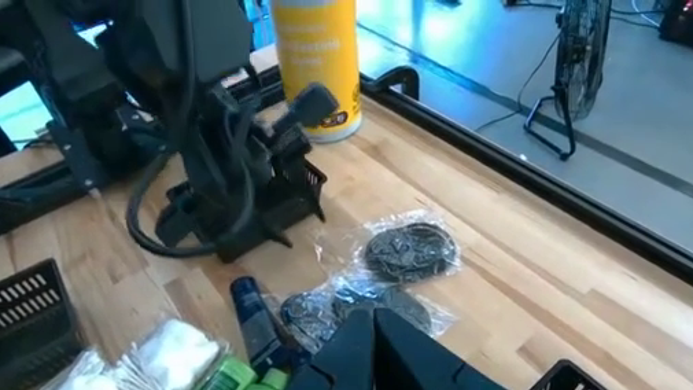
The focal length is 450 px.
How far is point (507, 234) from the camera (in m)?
0.498
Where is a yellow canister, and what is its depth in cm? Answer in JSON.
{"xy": [316, 22], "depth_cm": 51.1}
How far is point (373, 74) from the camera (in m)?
0.692
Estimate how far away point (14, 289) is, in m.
0.453
